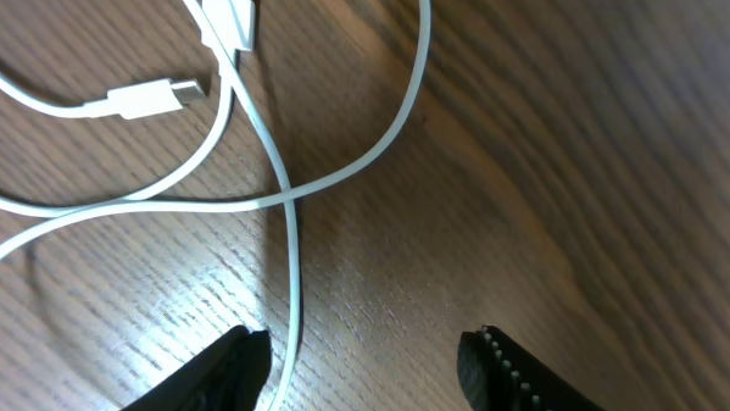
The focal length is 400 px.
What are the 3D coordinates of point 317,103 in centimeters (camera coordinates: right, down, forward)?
(-1.5, -3.3, 12.7)

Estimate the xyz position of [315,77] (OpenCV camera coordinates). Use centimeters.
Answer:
(-1.6, -4.1, 12.6)

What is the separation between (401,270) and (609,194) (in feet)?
0.262

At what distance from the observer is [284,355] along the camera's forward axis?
0.439ft

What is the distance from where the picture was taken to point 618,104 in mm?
138

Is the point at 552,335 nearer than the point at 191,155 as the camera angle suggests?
No

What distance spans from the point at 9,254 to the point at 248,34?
0.100m

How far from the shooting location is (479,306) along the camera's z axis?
0.458 feet

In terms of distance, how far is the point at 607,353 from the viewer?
0.482ft

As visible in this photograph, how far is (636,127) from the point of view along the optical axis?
14.0 centimetres

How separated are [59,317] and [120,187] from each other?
4.7 cm

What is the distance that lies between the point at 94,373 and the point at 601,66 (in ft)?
0.654

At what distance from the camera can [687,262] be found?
147mm

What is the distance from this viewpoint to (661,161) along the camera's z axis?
0.142 metres

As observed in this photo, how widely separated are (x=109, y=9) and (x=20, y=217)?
0.227 feet

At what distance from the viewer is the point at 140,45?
4.71 inches

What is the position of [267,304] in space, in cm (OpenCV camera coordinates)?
(-3.2, 3.3, 13.1)

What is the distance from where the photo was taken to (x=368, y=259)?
0.134 meters

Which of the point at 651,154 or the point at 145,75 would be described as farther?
the point at 651,154

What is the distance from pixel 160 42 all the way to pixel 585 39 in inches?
5.46
